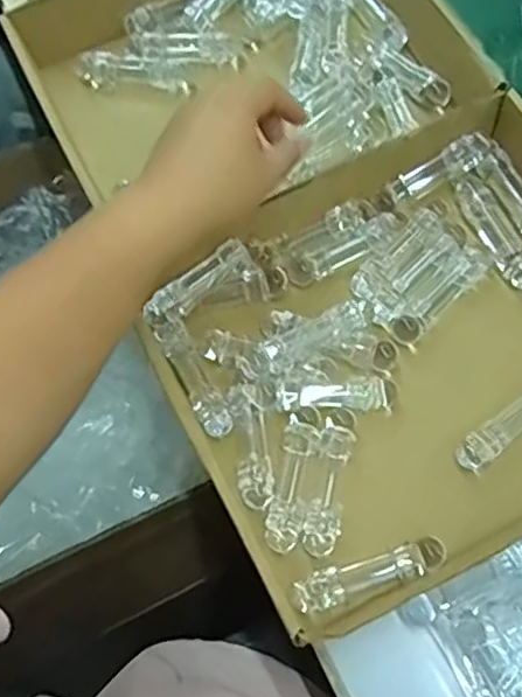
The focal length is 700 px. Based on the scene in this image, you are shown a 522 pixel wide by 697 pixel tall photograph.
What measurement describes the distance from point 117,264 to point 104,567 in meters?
0.308

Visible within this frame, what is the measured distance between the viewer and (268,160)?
1.465 feet

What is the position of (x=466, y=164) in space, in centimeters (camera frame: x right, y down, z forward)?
(15.4, -13.5, 53.1)

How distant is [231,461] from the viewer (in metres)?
0.451

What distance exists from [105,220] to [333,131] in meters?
0.239

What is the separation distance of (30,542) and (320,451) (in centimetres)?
31.9

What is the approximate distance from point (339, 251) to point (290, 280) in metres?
0.042

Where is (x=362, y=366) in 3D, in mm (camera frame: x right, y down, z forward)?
(71, 13, 478)

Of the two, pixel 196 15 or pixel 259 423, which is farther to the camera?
pixel 196 15

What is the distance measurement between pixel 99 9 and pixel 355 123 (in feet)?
0.784

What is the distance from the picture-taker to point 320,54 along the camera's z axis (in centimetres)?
60.6

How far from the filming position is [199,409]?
47.2cm

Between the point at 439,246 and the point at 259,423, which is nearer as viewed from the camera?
the point at 259,423

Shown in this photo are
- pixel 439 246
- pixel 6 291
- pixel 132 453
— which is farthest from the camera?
pixel 132 453

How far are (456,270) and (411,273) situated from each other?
0.032m

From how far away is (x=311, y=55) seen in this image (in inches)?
23.88

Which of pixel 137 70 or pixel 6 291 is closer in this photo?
pixel 6 291

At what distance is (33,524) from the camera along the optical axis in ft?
2.069

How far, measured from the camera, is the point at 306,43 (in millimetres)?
611

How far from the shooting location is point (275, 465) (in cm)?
45.1

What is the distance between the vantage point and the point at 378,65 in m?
0.598

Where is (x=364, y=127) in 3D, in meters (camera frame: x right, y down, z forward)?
(0.083, -0.170, 0.570)

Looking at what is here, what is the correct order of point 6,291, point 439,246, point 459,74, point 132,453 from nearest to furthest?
1. point 6,291
2. point 439,246
3. point 459,74
4. point 132,453
